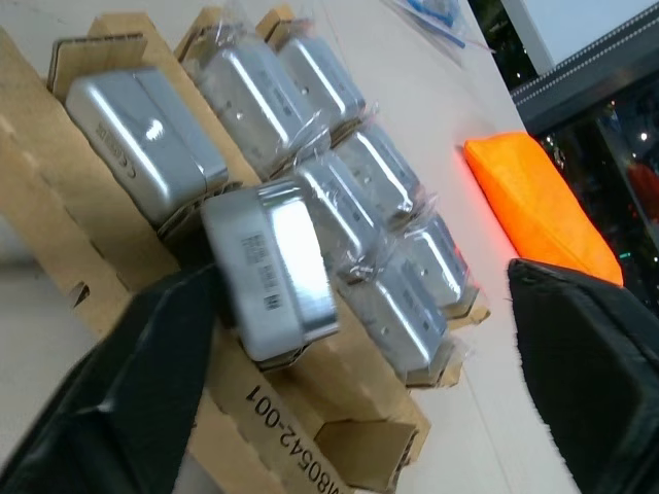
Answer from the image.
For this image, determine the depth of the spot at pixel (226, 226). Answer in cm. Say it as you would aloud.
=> Ten centimetres.
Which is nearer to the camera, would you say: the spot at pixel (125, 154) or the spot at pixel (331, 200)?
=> The spot at pixel (125, 154).
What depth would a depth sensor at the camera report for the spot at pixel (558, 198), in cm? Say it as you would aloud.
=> Thirty-six centimetres.
